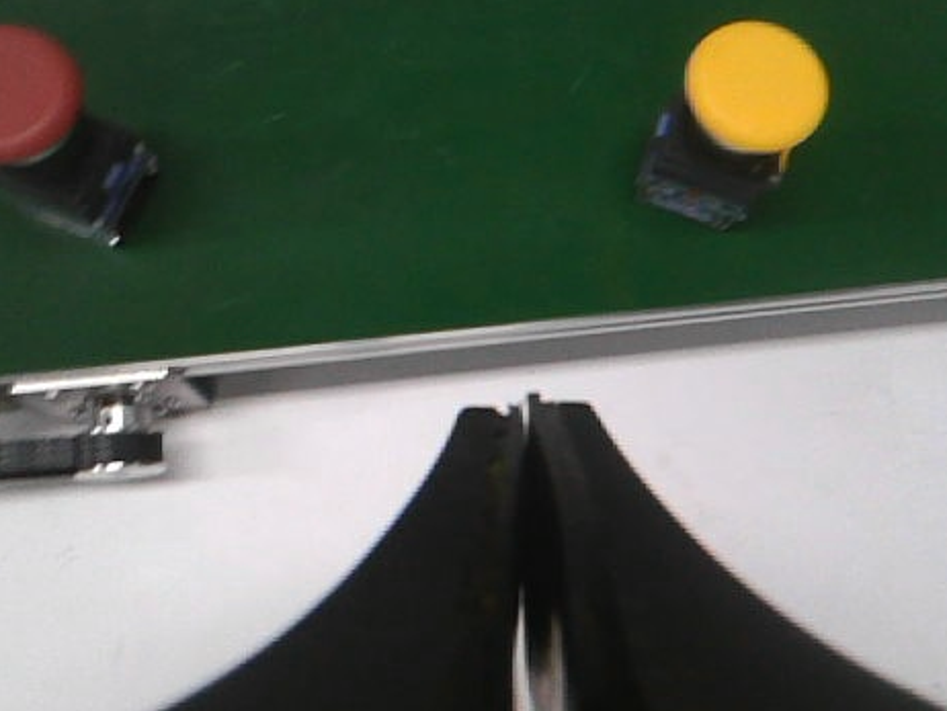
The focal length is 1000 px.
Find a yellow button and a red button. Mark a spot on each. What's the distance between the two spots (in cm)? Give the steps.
Yellow button: at (757, 82), depth ≈ 26.2 cm
Red button: at (1, 82), depth ≈ 24.6 cm
Gap in the image plane ≈ 18.8 cm
Depth gap = 26.2 - 24.6 = 1.6 cm
Straight-line distance = sqrt(gap in the image plane^2 + depth gap^2) = sqrt(18.8^2 + 1.6^2) = 18.9 cm
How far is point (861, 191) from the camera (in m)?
0.343
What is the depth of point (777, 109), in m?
0.260
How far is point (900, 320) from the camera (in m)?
0.406
